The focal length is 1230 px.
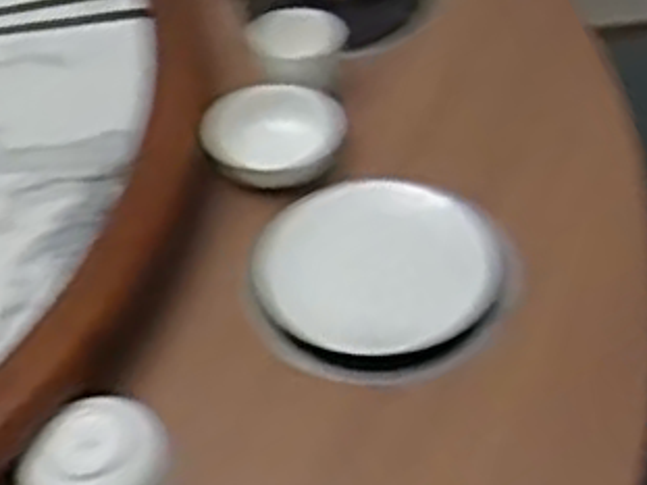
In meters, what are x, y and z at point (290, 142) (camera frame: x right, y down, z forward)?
(-0.030, -0.092, 1.134)

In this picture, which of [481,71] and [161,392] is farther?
[481,71]

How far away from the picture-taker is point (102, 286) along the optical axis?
102.1 centimetres

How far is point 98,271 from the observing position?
3.363 feet

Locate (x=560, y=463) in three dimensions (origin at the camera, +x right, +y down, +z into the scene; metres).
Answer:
(0.206, 0.191, 1.053)

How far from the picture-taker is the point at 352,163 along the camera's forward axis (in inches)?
47.92

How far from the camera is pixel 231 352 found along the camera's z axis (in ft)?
3.56

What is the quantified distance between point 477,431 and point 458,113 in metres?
0.31

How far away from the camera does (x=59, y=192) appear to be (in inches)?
41.42

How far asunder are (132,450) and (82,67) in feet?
1.39

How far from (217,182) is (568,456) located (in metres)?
0.40

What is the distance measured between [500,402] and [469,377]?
3.5 centimetres

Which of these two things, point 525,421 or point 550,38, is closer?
point 525,421

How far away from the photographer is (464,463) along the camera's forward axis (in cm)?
107.0

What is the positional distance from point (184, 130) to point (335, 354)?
0.27 metres

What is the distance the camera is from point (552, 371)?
3.489 feet

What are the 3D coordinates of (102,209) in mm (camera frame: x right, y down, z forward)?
(-184, -28, 1037)

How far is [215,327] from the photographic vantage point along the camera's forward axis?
1.09 meters

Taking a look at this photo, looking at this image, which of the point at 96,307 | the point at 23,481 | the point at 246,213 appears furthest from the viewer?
the point at 246,213

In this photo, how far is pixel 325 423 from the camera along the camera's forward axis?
42.76 inches

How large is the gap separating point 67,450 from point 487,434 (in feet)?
1.21

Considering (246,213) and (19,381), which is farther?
(246,213)

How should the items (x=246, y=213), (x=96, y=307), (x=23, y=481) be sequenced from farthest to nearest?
(x=246, y=213) > (x=96, y=307) > (x=23, y=481)
